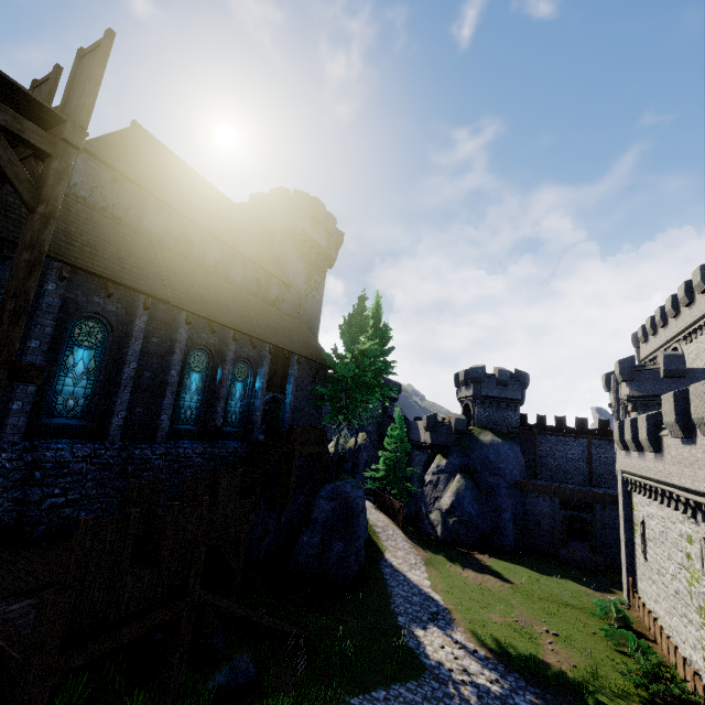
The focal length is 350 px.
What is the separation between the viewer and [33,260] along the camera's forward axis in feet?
19.2

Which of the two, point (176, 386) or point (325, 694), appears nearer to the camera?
point (325, 694)

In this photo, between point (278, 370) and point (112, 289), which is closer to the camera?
point (112, 289)

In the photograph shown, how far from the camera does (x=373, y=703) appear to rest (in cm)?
1183

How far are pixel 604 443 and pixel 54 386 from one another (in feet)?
149

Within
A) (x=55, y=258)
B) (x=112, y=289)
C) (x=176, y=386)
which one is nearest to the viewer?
(x=55, y=258)

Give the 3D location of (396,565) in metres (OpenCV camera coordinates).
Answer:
(3.10, 15.17, 25.09)

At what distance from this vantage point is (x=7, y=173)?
5.63m

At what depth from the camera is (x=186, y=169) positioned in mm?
23328

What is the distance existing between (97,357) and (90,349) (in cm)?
37

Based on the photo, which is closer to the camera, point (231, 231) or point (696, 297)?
point (231, 231)

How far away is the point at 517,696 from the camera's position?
1355 centimetres

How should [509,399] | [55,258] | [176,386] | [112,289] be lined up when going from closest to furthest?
1. [55,258]
2. [112,289]
3. [176,386]
4. [509,399]

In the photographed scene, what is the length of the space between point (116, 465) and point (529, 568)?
2898 cm

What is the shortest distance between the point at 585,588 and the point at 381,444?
3220 cm

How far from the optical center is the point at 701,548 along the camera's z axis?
45.8 ft

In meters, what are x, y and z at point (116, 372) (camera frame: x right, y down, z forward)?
(-9.28, 0.80, 13.84)

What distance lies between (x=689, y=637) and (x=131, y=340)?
87.6 feet

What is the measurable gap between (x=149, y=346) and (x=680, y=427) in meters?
21.9

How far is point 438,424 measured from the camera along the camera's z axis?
40219 millimetres

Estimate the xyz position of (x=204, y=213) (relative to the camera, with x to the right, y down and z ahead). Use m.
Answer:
(-9.16, -8.62, 21.80)

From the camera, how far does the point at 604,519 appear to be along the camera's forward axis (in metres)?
30.3

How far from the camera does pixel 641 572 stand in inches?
850
